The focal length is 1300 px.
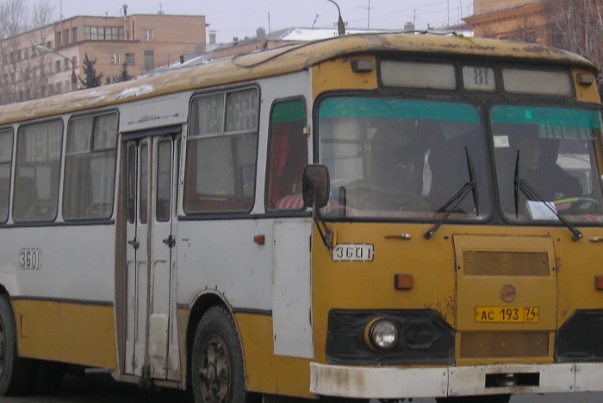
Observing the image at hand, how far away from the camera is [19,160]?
1371cm

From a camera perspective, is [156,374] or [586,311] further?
[156,374]

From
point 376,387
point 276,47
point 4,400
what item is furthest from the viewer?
point 4,400

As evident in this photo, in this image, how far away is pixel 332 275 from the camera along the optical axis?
8.58 metres

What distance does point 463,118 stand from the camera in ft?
30.2

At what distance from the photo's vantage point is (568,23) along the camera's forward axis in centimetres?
5969

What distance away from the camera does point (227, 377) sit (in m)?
9.78

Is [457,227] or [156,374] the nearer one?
[457,227]

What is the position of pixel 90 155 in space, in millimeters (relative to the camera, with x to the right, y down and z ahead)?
(-1991, -432, 12275)

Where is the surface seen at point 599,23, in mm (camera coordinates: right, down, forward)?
(13664, -8124, 59706)

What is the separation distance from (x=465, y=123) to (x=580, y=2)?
53.2 m

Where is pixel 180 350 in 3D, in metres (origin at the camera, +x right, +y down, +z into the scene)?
(-0.98, 1.20, 10.47)

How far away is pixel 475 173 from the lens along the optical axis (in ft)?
29.8

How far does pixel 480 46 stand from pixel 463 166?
0.94 m

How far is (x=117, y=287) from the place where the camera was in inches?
453

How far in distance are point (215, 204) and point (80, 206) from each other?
8.57 feet

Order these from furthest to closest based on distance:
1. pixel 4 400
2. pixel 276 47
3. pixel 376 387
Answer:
pixel 4 400 > pixel 276 47 > pixel 376 387

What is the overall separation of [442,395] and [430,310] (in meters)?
0.57

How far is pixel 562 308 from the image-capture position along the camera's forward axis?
29.8ft

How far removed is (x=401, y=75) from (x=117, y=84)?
3824 millimetres

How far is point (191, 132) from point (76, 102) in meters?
2.41

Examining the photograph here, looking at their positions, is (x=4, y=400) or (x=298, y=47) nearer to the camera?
(x=298, y=47)

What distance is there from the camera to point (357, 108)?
8.91m
